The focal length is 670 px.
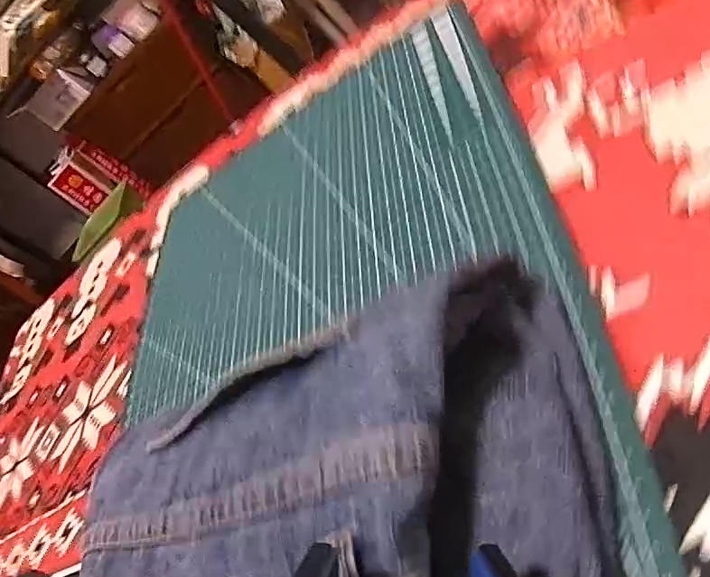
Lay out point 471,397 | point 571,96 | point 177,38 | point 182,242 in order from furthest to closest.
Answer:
point 177,38 > point 182,242 > point 571,96 > point 471,397

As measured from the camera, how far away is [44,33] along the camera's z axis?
5.203 feet

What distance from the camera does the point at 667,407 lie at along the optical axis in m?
0.179

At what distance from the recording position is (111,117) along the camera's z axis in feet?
5.926

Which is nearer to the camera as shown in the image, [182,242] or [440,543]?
[440,543]

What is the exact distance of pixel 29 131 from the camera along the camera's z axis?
7.272 ft

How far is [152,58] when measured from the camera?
167.2 centimetres

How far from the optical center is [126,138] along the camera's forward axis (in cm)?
186.1

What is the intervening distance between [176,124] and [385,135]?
1579 mm

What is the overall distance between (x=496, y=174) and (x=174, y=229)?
0.319m

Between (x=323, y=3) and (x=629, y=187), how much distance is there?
1.147m

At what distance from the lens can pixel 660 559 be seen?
15.4 cm

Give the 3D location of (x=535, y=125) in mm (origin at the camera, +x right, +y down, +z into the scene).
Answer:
(82, -78, 299)

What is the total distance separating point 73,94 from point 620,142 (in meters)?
1.841

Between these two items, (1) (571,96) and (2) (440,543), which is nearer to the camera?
(2) (440,543)

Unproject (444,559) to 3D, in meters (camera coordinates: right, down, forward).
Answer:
(0.024, 0.074, 0.172)

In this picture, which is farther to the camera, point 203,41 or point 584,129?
point 203,41

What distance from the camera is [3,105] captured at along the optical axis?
1779 millimetres

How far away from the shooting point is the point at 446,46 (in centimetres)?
40.5

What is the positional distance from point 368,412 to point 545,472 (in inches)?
2.15

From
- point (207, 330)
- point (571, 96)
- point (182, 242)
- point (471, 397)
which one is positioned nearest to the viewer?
point (471, 397)

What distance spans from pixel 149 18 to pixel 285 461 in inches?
67.97

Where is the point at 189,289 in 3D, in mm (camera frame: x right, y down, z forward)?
(-113, -1, 450)
